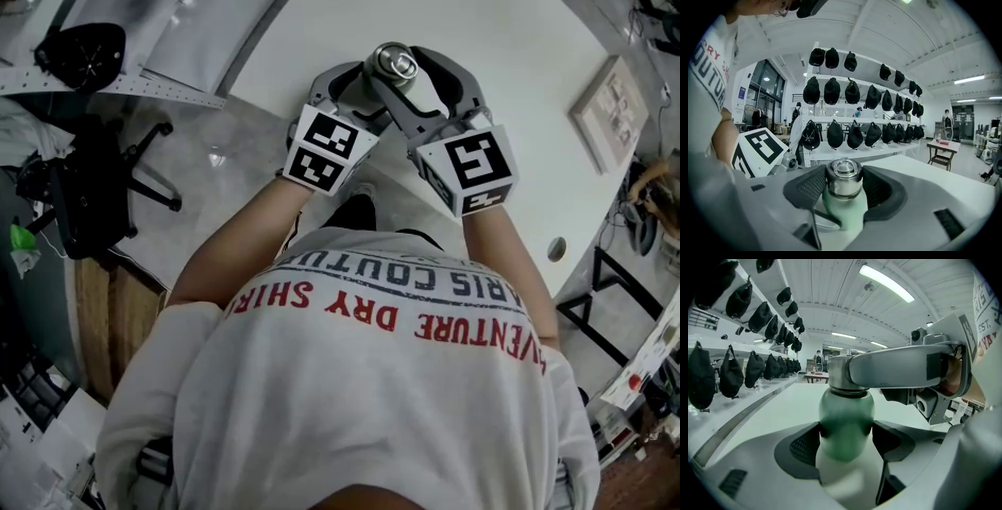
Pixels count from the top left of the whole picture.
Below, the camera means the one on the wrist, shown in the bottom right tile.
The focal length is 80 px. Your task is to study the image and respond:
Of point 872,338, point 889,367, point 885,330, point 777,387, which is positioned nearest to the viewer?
point 889,367

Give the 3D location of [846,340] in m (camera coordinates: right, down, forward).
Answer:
(0.120, -2.747, 4.317)

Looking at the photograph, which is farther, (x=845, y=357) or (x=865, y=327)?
(x=865, y=327)

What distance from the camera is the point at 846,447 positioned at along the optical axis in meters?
0.088

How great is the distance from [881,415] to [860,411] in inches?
7.40

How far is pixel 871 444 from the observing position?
11.9 cm

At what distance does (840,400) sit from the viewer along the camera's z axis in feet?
0.260

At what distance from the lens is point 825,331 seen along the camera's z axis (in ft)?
11.740

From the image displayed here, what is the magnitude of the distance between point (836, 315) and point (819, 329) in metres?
1.640

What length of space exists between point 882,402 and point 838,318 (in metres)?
3.435

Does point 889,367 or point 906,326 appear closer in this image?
point 889,367

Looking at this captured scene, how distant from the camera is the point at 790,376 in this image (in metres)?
1.497

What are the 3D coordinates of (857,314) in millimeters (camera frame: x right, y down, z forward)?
(423, -2374, 2038)

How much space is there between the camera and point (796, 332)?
128.2cm

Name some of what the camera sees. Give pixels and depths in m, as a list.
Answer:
- pale green bottle [845,428]: 0.081 m

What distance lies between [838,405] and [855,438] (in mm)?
53

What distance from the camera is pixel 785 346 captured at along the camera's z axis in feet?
2.898

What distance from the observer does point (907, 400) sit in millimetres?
112
